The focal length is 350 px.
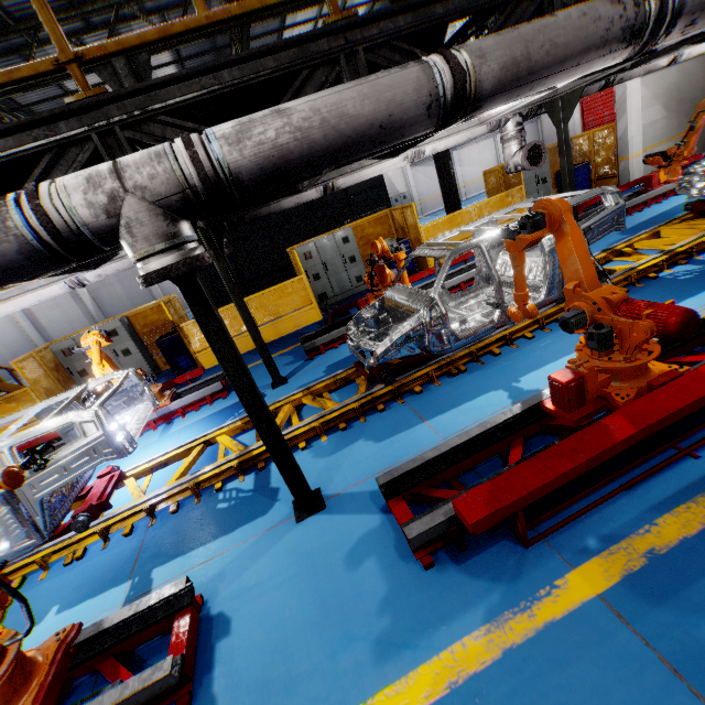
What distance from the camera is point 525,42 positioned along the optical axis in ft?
8.98

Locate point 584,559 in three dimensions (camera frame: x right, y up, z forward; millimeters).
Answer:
(1758, -1566, 2672)

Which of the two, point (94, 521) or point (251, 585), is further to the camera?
point (94, 521)

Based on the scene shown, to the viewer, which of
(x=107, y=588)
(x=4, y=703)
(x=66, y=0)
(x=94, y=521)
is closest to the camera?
(x=4, y=703)

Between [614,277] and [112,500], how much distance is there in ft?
30.5

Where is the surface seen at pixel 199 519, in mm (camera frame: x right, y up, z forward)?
(-1992, -2179, 4602)

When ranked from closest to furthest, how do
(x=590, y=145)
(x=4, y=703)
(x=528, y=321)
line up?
(x=4, y=703)
(x=528, y=321)
(x=590, y=145)

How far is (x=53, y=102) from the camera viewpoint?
11953 mm

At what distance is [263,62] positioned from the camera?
9.06 ft

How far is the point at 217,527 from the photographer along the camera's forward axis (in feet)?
14.3

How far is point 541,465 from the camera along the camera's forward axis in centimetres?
281

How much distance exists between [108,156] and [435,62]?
2.56 metres

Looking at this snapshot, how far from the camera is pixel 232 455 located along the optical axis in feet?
17.4

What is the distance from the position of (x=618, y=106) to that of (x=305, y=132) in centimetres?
1477

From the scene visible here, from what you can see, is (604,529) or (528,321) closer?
(604,529)

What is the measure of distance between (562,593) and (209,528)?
3.80 m

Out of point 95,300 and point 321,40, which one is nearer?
point 321,40

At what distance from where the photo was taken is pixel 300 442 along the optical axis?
17.3 feet

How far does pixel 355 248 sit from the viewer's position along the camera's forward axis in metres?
12.2

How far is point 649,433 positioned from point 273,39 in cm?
1709

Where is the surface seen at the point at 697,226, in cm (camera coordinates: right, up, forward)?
(683, 249, 697)

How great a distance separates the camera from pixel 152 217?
93.8 inches

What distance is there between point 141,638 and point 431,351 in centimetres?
455
